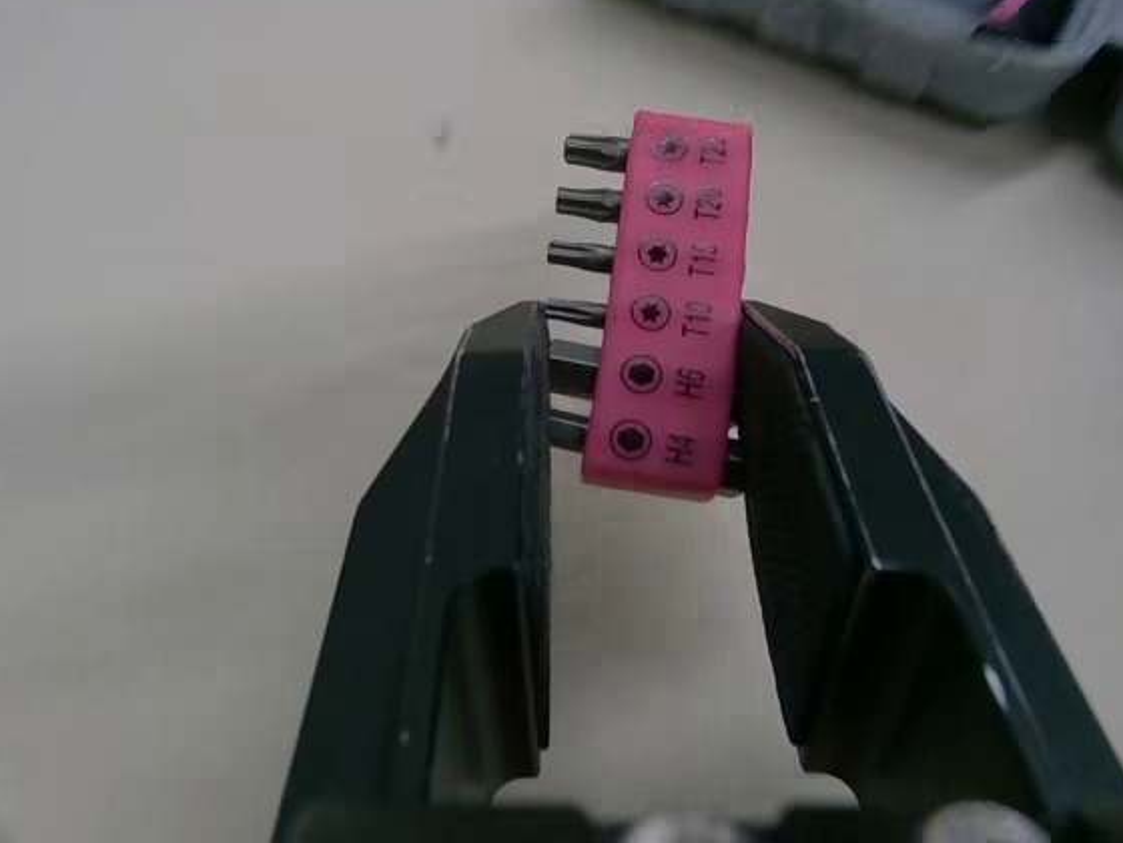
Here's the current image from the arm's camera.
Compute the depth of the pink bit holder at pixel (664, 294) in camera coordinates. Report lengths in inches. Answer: Around 3.8 inches.
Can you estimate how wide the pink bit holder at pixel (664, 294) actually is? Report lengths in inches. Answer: Around 0.6 inches.
